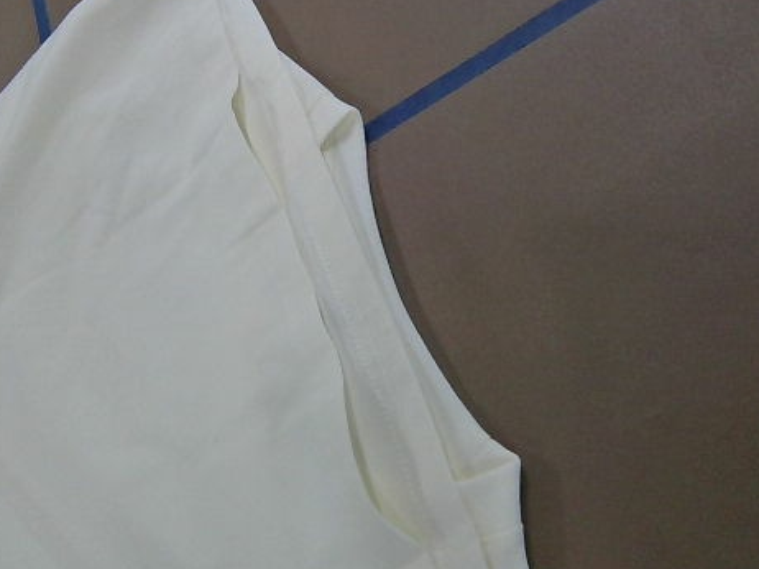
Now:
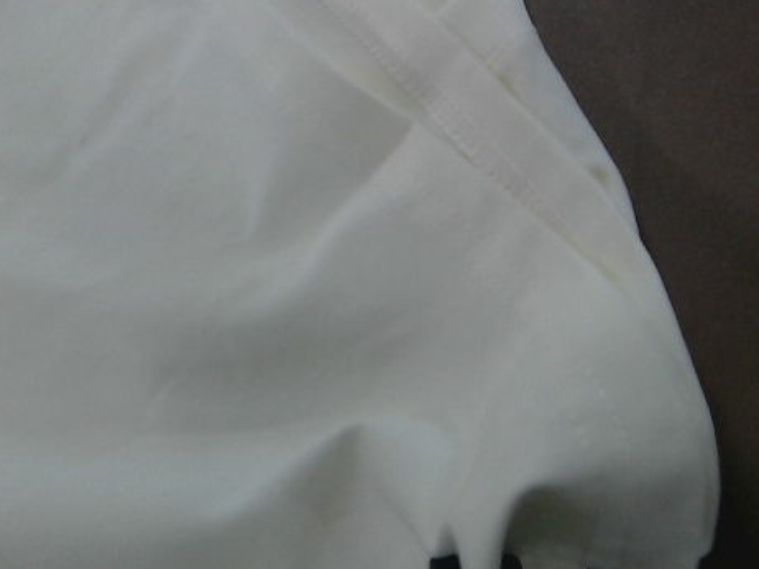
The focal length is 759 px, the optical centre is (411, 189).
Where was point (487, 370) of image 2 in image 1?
out of view
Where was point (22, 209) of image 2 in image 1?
[168, 476]
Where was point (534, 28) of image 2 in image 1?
[523, 520]
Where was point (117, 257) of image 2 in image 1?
[218, 547]
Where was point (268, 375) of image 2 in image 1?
out of view
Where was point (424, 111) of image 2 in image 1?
[432, 551]
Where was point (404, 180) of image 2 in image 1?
out of view
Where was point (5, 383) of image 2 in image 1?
out of view
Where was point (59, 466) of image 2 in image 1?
out of view
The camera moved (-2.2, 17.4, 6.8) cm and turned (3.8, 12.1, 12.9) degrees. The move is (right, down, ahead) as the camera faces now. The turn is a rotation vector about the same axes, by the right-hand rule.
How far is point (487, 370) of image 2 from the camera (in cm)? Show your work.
Match in image 1: out of view, so can't triangulate
Depth ≈ 18.0 cm
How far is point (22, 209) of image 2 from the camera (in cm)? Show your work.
Match in image 1: (168, 476)
Lens distortion: small
Without the rotation = (168, 476) rotated by (-3.8, -12.1, -12.9) degrees = (54, 636)
Disparity in y = 636 - 209 = 427 px
Pixels from centre = 636 - 189 = 447 px
Depth = (focal length · move down - pixels from centre · move ahead) / disparity = (759 · 17.4 - 447 · 6.8) / 427 = (13206.6 - 3039.6) / 427 = 10167 / 427 = 23.8 cm
